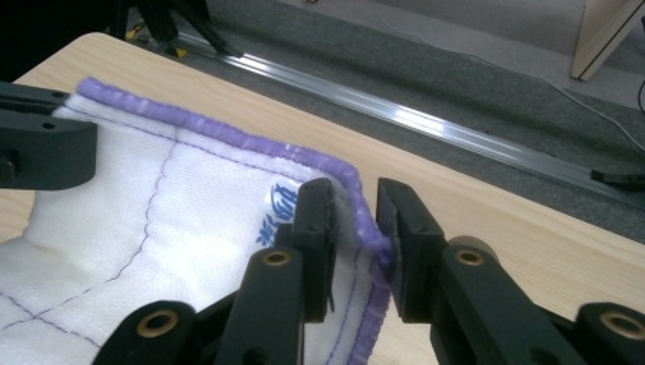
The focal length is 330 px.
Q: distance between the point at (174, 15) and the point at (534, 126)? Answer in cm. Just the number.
145.5
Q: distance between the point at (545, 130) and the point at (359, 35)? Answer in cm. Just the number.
80.0
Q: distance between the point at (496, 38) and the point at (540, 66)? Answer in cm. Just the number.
21.4
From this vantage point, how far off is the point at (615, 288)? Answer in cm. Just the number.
26.5
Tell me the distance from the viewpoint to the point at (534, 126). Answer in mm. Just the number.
1137
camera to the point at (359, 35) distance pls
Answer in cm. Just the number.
139.8
